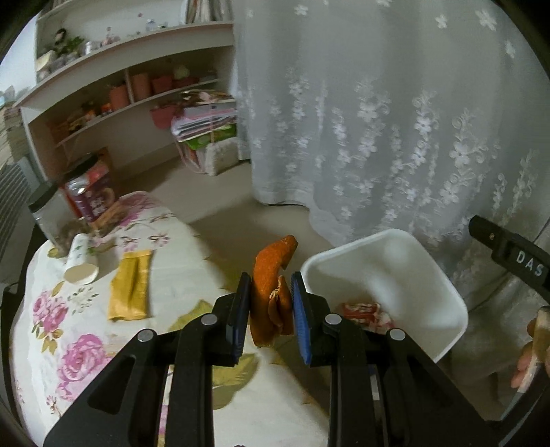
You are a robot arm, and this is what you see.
Looking at this photo, what's the depth of point 203,191?
=> 90.9cm
Depth of the yellow wrapper near 131,285 from the viewer?
=> 26.0cm
For this photo, is the white trash bin near 443,285 or point 120,113 closer to the camera?
=> the white trash bin near 443,285
depth from camera for the orange peel near 270,275
=> 10.8cm
Camera-to-point 278,285 range?
=> 10.5cm
